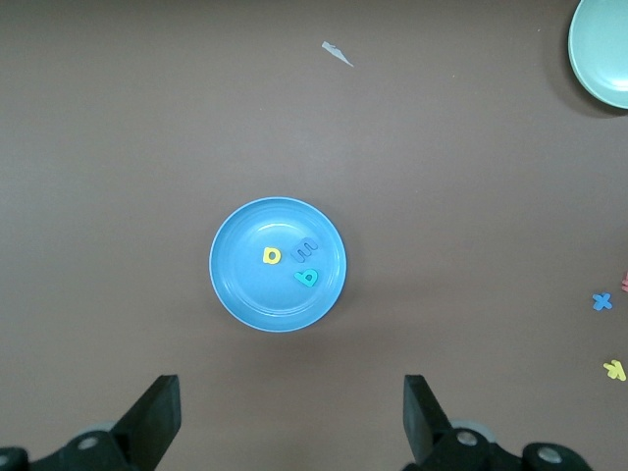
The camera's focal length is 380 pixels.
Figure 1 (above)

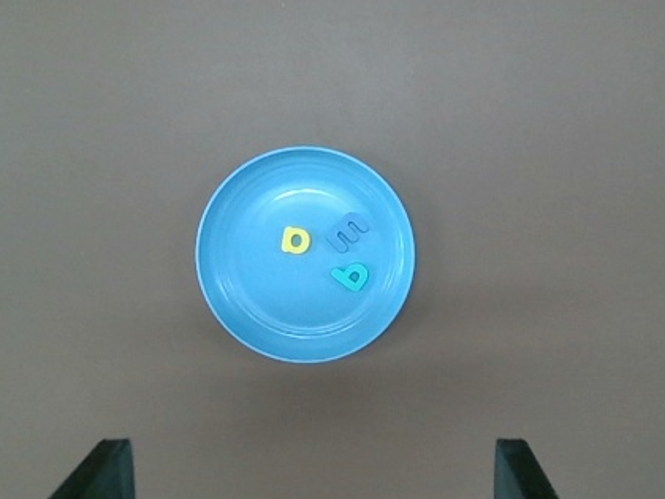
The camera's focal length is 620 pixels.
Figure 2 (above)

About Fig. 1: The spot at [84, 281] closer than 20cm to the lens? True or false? false
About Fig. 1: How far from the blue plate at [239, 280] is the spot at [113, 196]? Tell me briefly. The spot at [113, 196] and the blue plate at [239, 280] sit about 22.8cm from each other.
